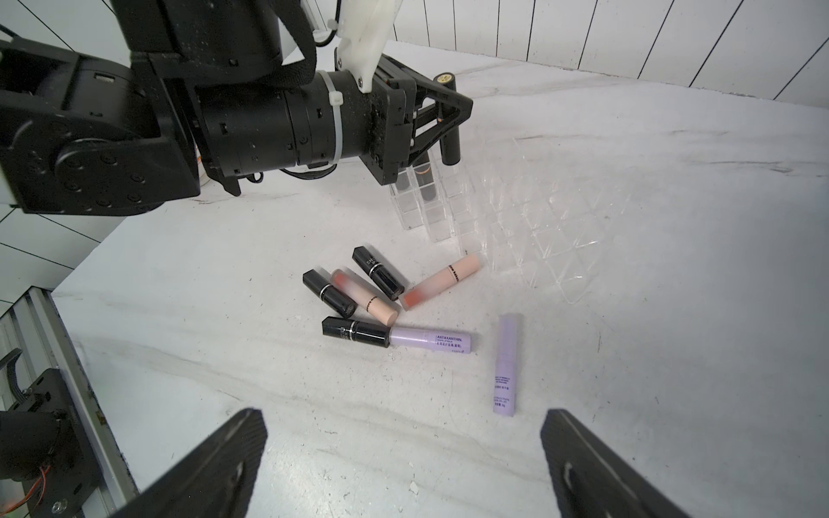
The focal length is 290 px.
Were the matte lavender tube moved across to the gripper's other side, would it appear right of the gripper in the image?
no
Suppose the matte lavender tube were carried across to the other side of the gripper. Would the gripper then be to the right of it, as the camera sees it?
yes
